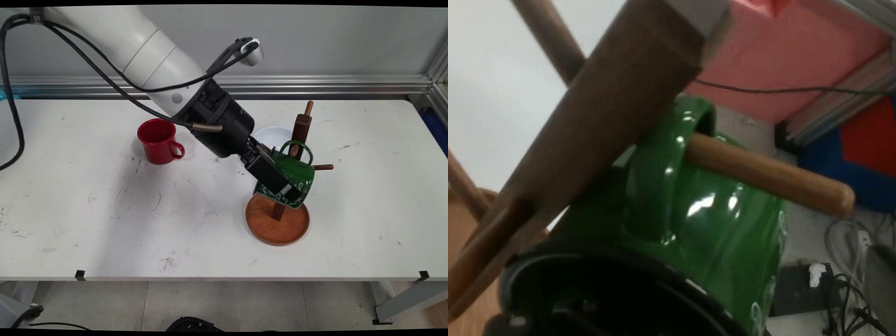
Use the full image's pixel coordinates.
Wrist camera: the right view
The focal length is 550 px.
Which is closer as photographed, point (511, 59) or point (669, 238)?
point (669, 238)

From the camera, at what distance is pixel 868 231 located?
140.1cm

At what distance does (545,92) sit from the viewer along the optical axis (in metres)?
0.47

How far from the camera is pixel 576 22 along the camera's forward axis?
0.52m

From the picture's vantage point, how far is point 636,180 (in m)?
0.15

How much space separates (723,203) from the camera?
17.0 centimetres

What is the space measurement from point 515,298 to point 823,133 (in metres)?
1.22

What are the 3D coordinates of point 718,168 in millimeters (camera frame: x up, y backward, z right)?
(0, -151, 13)

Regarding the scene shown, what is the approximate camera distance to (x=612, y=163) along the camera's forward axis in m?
0.17

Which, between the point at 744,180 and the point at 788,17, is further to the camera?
the point at 788,17

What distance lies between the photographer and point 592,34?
0.52 m

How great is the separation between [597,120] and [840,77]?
1169 millimetres

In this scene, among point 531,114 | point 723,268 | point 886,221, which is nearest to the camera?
point 723,268

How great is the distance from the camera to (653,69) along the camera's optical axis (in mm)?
127

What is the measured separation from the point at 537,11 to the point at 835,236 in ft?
4.27

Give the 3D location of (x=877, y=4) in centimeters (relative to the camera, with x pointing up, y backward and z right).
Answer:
(29.1, -98.4, 36.4)

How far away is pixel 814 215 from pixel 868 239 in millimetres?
150
